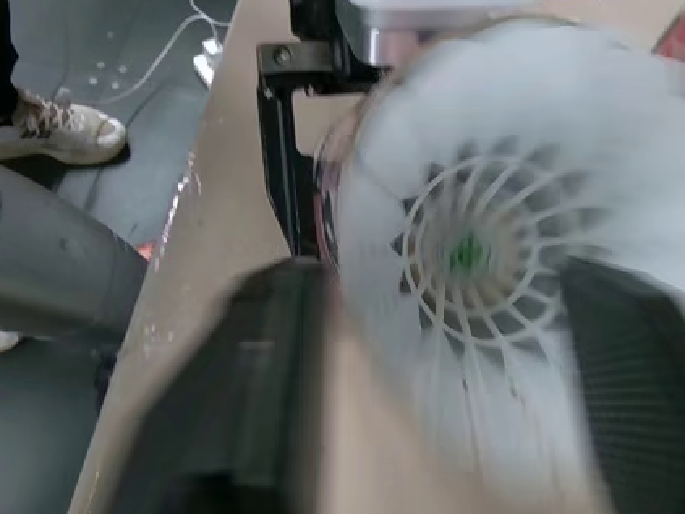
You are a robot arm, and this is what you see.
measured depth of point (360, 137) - 9 cm
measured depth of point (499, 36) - 9 cm
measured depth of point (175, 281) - 25 cm
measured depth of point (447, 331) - 11 cm
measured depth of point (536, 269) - 12 cm
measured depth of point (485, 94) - 10 cm
